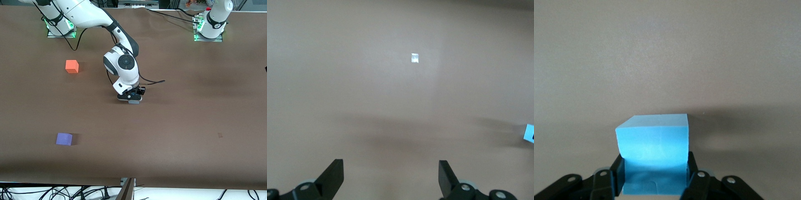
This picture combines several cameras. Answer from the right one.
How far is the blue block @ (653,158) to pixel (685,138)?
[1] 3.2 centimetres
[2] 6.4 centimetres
1
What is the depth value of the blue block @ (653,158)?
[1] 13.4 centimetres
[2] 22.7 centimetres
1
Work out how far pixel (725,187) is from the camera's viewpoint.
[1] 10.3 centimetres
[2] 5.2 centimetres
1
